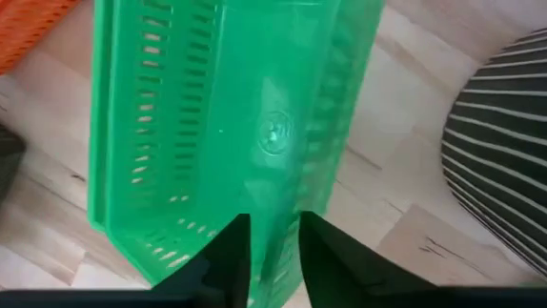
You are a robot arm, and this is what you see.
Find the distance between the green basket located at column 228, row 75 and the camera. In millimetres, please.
187 mm

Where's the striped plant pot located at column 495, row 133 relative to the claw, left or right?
Right

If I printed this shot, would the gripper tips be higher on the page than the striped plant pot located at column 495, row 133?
No

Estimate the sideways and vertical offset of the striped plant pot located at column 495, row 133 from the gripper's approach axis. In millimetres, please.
Right by 105 mm / up by 24 mm

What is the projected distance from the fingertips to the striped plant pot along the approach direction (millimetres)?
43 mm

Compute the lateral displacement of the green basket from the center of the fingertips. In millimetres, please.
Left by 20 mm

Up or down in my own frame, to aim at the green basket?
Up

